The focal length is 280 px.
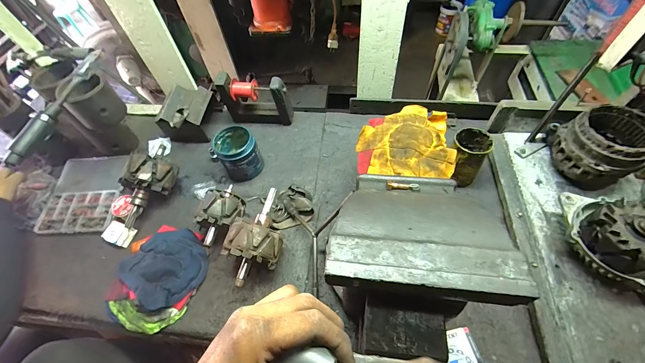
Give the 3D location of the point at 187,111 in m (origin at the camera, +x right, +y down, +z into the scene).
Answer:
(-0.335, -0.173, 0.696)

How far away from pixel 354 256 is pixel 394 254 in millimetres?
41

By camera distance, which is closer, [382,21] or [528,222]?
[528,222]

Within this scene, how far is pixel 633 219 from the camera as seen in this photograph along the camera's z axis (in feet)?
1.418

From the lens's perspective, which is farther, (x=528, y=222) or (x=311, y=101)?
(x=311, y=101)

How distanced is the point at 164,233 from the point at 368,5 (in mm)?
697

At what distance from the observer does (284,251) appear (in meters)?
0.578

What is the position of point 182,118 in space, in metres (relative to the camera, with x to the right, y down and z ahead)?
(-0.343, -0.155, 0.687)

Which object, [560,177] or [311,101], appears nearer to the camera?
[560,177]

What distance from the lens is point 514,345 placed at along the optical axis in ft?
1.530

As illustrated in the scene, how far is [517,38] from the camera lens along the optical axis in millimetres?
1045

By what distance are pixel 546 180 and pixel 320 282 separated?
0.525m

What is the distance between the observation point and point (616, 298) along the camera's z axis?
0.467 meters

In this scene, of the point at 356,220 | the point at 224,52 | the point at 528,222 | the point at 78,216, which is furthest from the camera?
the point at 224,52

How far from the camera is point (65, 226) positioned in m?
0.644

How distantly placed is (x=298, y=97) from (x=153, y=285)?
2.556ft

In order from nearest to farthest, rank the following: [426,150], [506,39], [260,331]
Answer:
1. [260,331]
2. [426,150]
3. [506,39]

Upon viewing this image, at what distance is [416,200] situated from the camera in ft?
1.160

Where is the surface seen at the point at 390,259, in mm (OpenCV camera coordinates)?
(69, 79, 284)

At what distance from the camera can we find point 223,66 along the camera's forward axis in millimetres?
1229

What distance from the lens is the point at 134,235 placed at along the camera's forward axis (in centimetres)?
63.4

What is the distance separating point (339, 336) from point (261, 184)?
0.504 metres

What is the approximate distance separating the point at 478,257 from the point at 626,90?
0.606m
